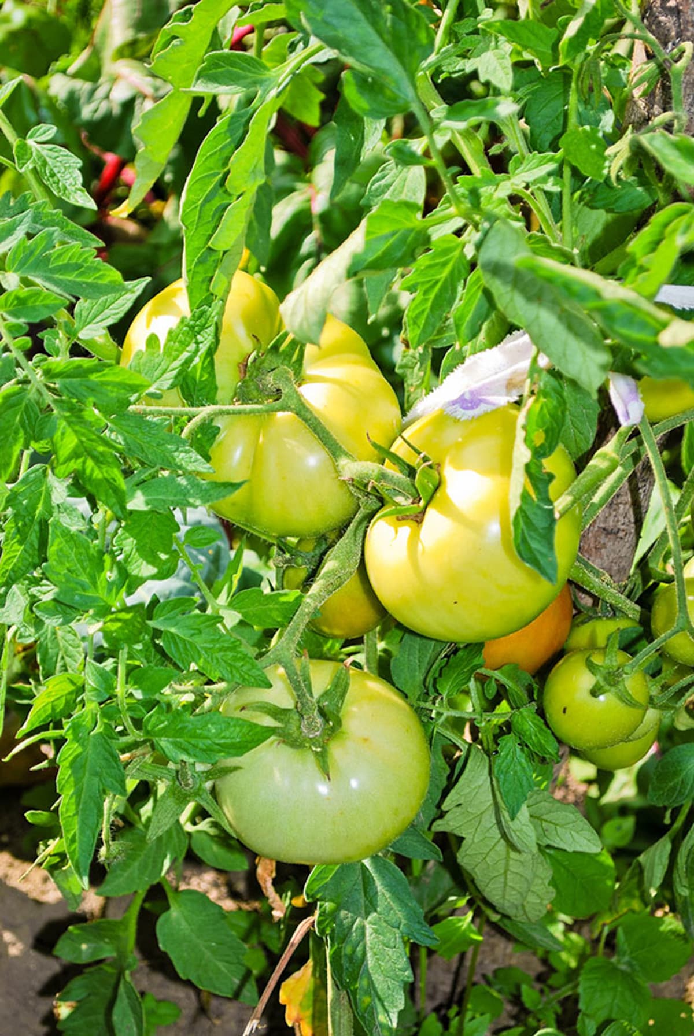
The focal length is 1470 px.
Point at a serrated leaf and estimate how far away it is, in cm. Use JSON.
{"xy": [86, 788], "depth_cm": 52.2}
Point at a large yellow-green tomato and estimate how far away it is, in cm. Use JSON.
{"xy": [466, 537], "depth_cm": 54.1}
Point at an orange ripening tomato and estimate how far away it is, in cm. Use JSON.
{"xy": [534, 637], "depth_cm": 67.1}
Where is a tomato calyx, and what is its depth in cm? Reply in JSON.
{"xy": [309, 729], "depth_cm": 59.8}
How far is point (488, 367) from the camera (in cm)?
57.2
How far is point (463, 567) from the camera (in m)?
0.542
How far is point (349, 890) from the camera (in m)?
0.678
